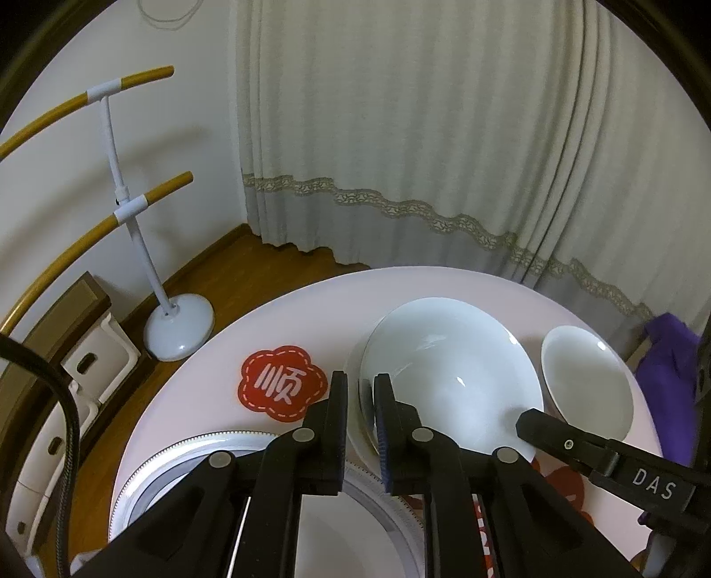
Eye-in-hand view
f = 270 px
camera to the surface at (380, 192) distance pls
About 101.2 cm

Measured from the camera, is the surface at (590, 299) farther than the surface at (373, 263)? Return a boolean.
False

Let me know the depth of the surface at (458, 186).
About 83.9 cm

